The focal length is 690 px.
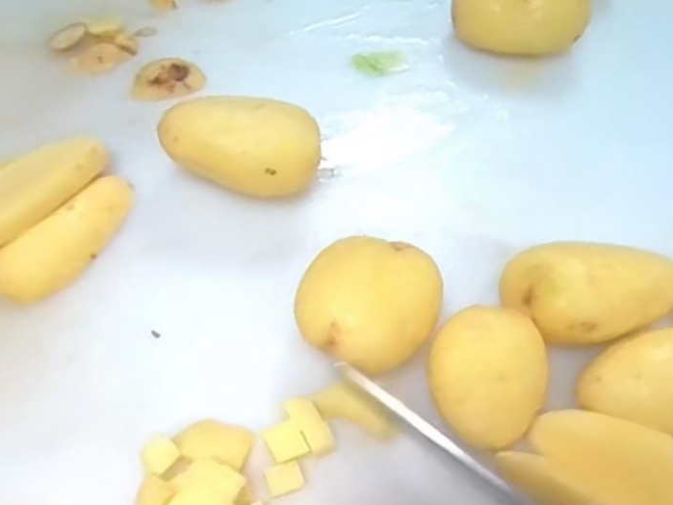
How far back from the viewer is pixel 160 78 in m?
0.66

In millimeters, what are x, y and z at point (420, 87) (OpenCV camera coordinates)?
(87, -171, 712)

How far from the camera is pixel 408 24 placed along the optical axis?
0.75 meters

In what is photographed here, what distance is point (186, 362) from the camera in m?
0.51

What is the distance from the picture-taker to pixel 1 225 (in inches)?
20.53

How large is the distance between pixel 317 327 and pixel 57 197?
0.24 m

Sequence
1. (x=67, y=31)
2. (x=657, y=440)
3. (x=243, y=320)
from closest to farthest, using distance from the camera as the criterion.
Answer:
(x=657, y=440), (x=243, y=320), (x=67, y=31)

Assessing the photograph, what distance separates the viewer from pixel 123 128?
620 millimetres

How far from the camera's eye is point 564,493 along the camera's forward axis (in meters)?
0.45

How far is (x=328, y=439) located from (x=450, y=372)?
95 millimetres

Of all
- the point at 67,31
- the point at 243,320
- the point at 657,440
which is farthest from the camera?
the point at 67,31

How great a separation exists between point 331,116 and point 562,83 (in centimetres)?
25.6

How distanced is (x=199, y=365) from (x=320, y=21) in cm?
41.3

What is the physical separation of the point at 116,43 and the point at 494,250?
0.41m

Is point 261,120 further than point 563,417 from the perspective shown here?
Yes

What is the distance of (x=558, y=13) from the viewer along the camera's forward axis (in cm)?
68.5

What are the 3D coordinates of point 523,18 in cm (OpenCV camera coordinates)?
(18.6, -23.3, 68.2)

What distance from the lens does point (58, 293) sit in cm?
53.0

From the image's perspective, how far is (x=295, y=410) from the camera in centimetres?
47.7

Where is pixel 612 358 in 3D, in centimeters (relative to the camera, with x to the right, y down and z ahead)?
(20.1, 7.7, 49.7)

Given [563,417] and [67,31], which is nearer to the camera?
[563,417]

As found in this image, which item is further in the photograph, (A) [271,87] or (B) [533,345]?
(A) [271,87]

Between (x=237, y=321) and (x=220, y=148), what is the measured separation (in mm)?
134
